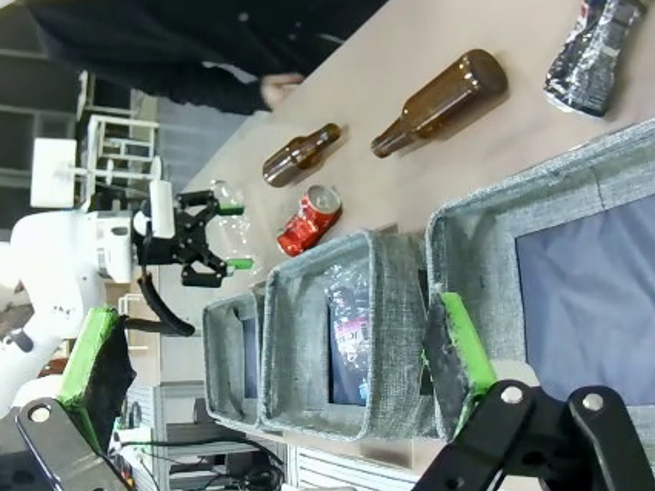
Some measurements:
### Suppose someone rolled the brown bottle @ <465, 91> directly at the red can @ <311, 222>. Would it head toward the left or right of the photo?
left

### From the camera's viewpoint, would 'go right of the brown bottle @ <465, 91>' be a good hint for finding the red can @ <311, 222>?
no

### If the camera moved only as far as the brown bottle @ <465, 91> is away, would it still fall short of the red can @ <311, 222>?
yes

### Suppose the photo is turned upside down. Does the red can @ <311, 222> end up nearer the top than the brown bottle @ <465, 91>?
yes

